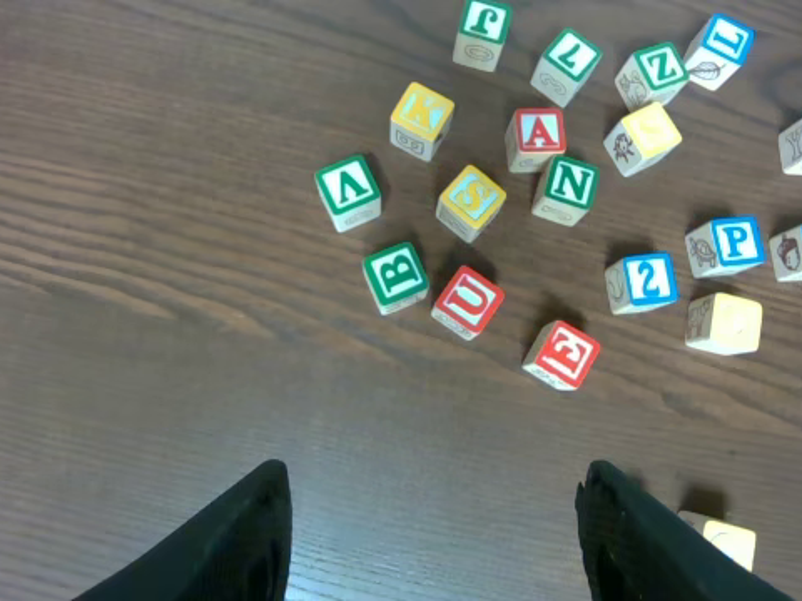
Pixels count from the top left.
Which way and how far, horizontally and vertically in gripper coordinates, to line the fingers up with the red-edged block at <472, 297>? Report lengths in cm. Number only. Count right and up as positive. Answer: 2, -6
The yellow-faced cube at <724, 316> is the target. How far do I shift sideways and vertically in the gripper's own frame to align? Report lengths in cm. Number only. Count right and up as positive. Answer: 17, -8
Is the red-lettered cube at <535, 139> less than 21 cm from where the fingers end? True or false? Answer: false
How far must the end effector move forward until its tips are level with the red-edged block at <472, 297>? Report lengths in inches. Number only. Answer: 8
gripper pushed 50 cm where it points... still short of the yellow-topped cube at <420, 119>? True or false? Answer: false
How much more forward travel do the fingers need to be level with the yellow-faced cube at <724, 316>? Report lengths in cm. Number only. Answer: 21
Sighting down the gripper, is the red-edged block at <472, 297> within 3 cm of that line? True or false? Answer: false
